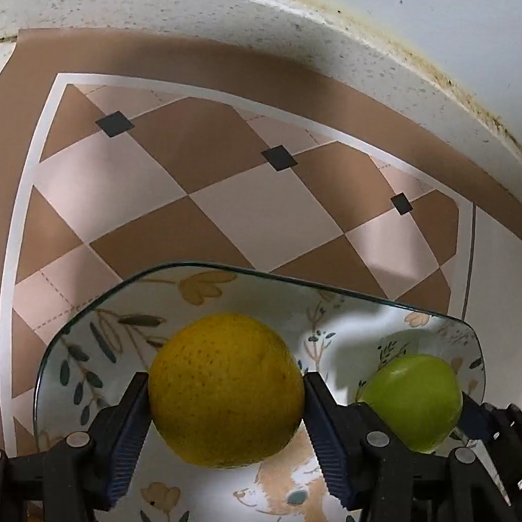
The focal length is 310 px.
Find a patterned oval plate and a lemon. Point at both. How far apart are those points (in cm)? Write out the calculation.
Patterned oval plate: pixel (275, 505), depth ≈ 15.6 cm
Lemon: pixel (227, 396), depth ≈ 9.4 cm
Offset in the image plane ≈ 9.9 cm
Depth offset = 15.6 − 9.4 = 6.2 cm
Distance = √(offset in the image plane² + depth offset²) = √(9.9² + 6.2²) = 11.7 cm
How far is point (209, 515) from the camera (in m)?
0.15
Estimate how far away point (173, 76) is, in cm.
12.9
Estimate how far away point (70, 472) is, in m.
0.06
